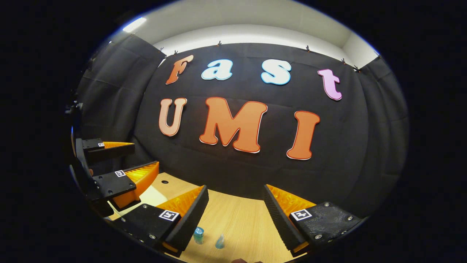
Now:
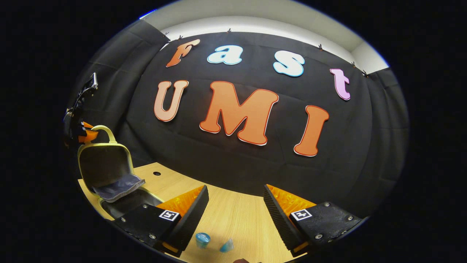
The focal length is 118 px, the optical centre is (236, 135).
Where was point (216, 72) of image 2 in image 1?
[210, 88]
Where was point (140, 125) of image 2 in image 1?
[147, 139]
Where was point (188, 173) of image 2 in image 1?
[193, 181]
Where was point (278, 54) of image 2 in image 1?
[266, 64]
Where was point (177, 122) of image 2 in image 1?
[180, 136]
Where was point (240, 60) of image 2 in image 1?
[230, 74]
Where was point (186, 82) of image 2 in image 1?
[185, 100]
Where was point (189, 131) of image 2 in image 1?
[191, 144]
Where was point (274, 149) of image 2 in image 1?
[267, 155]
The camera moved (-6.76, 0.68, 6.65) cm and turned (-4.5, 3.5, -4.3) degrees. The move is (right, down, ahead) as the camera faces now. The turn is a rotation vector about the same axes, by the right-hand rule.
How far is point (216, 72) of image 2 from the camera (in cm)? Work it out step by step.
Same point in image 1: (210, 88)
Lens distortion: too large to triangulate
Estimated depth ≈ 60.6 cm
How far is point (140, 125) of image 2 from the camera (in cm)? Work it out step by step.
Same point in image 1: (147, 139)
Lens distortion: too large to triangulate
Estimated depth ≈ 70.3 cm
